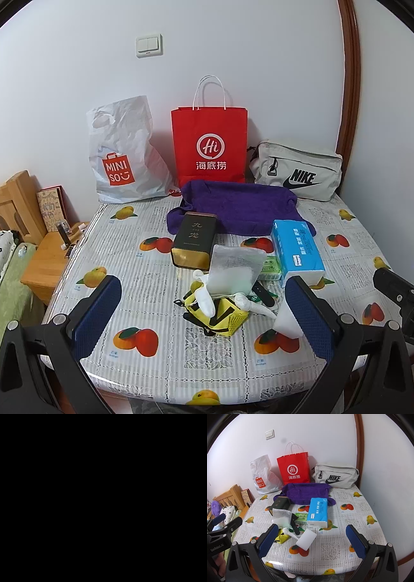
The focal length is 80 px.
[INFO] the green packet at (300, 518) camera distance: 14.8 inches.
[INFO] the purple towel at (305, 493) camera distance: 22.9 inches.
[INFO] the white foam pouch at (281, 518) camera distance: 12.6 inches.
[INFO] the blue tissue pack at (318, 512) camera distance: 14.0 inches.
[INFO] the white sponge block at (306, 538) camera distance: 11.1 inches.
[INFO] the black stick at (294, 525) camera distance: 13.7 inches.
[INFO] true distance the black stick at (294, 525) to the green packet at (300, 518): 1.9 inches.
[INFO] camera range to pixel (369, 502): 23.5 inches.
